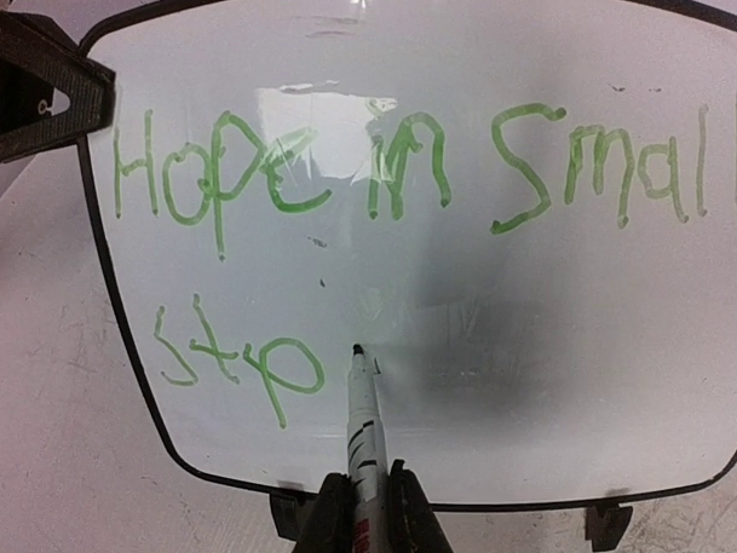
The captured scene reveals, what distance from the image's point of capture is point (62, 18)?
455mm

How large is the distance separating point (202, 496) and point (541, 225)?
0.753ft

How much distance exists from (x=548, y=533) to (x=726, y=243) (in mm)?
165

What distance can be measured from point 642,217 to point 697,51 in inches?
2.24

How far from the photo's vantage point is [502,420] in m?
0.143

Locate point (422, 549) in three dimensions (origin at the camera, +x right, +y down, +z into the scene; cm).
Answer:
(0.9, 4.6, 6.0)

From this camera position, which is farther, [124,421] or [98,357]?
[98,357]

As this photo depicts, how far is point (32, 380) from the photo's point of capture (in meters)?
0.270

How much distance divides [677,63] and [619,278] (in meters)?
0.071

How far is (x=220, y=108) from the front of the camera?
11.6cm

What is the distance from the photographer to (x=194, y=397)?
16.1 cm

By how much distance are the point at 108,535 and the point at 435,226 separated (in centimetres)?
27.4

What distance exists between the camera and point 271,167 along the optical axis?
12.1 cm

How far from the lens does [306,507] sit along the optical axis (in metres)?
0.180

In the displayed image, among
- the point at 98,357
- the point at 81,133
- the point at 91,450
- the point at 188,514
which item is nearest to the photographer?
the point at 81,133

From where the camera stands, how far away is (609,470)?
0.146 metres

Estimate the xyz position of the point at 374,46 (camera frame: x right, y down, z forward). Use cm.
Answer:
(0.2, -6.4, 10.4)

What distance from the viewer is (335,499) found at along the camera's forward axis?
0.076 meters

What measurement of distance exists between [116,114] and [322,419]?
137 millimetres

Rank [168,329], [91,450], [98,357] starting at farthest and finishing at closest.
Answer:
[98,357], [91,450], [168,329]

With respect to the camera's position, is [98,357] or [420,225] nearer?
[420,225]

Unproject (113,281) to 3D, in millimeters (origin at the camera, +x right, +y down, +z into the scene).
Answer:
(-104, 2, 148)

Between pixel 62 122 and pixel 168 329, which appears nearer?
pixel 62 122
